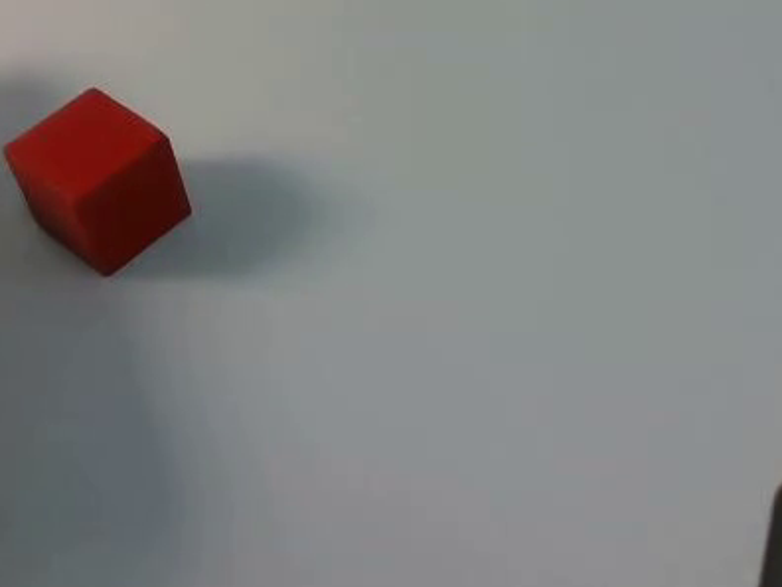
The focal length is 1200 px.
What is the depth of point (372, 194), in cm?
53.7
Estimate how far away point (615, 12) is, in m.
0.604
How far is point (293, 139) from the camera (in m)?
0.565
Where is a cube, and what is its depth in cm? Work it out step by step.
Position in the image: (99, 178)
Endpoints: (53, 111), (149, 247)
Apparent size = sqrt((149 - 53)^2 + (247 - 111)^2) = 166 px
Real size ≈ 7.0 cm
Depth = focal length * real size / apparent size = 1200 * 7.0 / 166 = 50.6 cm
